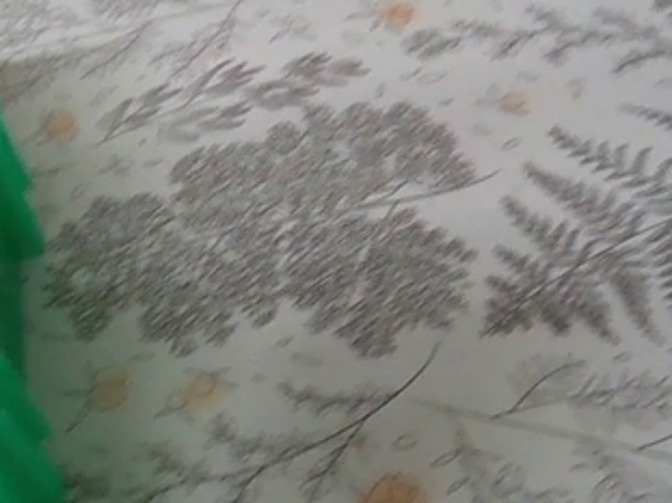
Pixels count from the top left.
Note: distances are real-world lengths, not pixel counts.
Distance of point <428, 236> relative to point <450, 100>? 64 millimeters.
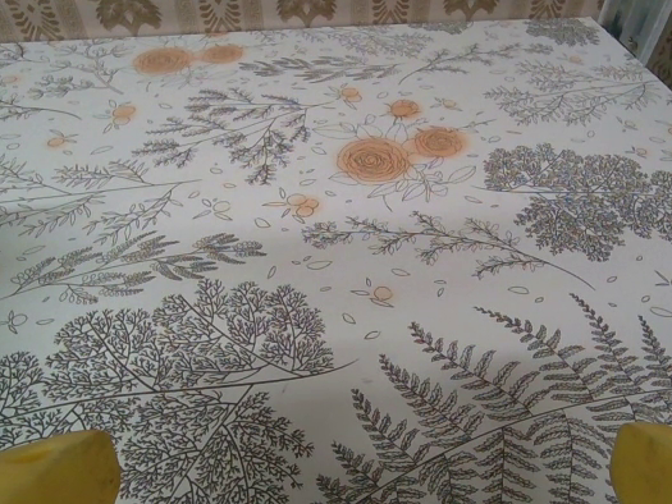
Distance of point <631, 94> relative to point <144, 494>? 356 millimeters.
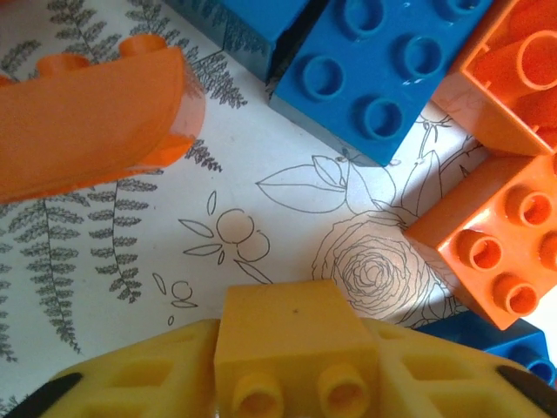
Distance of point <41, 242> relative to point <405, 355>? 98 millimeters.
